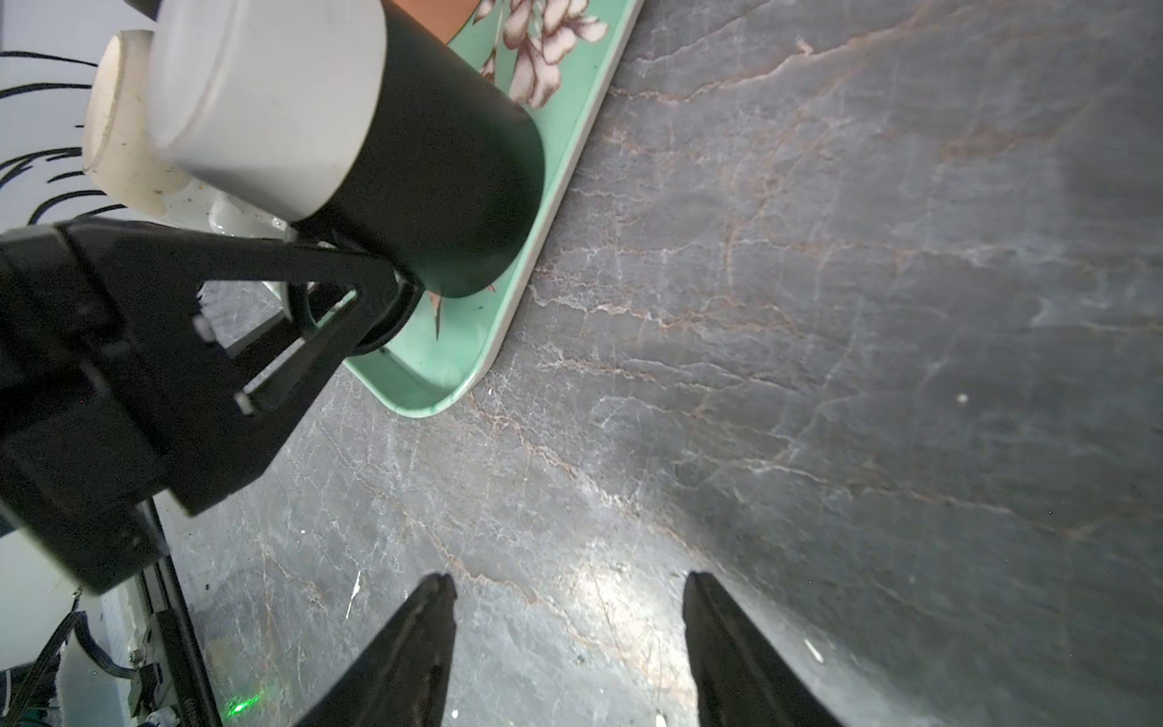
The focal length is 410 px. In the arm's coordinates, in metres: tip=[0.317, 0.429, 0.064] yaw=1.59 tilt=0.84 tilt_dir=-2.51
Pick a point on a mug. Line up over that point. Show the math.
Mug: pixel (352, 144)
Spot straight below the gripper: (644, 547)
Gap right in the image ≈ -0.053 m
Gap up in the image ≈ 0.111 m
Image right, in the arm's axes = (cos(yaw), sin(yaw)) = (cos(1.59), sin(1.59)) = (-0.019, 1.000)
Image up, in the arm's axes = (-sin(yaw), cos(yaw)) = (-1.000, -0.019)
Move = gap right · image right + gap up · image up = -0.053 · (-0.019, 1.000) + 0.111 · (-1.000, -0.019) = (-0.110, -0.055) m
New position = tip + move = (0.317, 0.429) + (-0.110, -0.055) = (0.207, 0.374) m
Distance to move = √((-0.110)² + (-0.055)²) = 0.123 m
Lined up already (within 0.02 m)? 0.123 ≥ 0.02, so no
